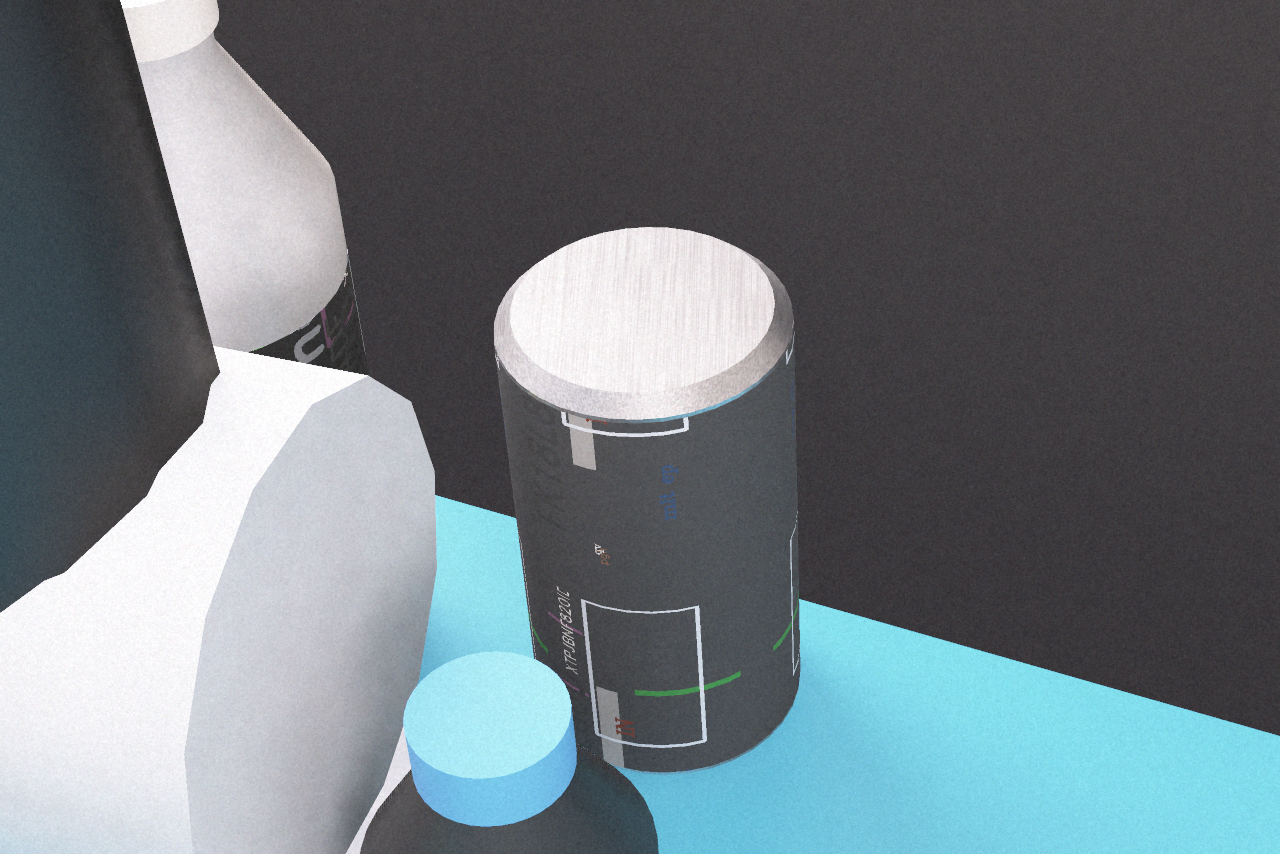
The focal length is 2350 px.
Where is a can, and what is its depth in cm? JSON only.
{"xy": [657, 491], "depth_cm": 50.6}
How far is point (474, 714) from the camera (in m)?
0.418
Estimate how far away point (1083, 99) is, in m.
0.895
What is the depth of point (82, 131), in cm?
36.6
